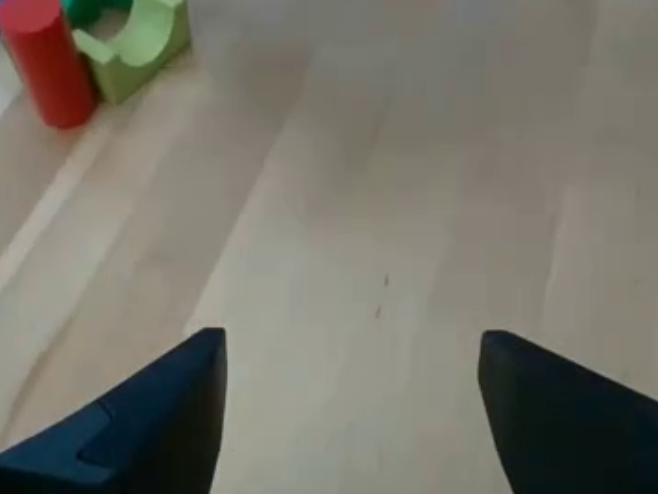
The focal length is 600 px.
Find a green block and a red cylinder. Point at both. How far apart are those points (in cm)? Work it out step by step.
Green block: at (124, 60), depth ≈ 30.7 cm
Red cylinder: at (30, 13), depth ≈ 25.8 cm
Difference in the image plane ≈ 2.8 cm
Depth difference = 30.7 − 25.8 = 4.9 cm
Total distance = √(difference in the image plane² + depth difference²) = √(2.8² + 4.9²) = 5.6 cm
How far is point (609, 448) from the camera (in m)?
0.069
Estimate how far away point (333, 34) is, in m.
0.336
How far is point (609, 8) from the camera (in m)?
0.345
